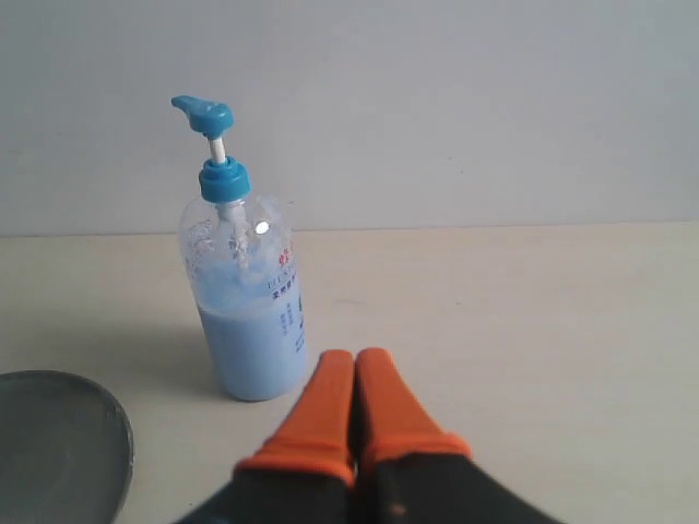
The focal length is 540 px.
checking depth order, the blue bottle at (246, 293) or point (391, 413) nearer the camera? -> It looks like point (391, 413) is nearer.
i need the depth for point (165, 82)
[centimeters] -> Its depth is about 59.7 centimetres.
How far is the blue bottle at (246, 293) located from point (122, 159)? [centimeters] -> Estimated: 34.6 centimetres.
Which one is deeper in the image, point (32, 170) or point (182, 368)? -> The farther one is point (32, 170).
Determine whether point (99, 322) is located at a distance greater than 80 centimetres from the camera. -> No
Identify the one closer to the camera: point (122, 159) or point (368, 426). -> Point (368, 426), I think.
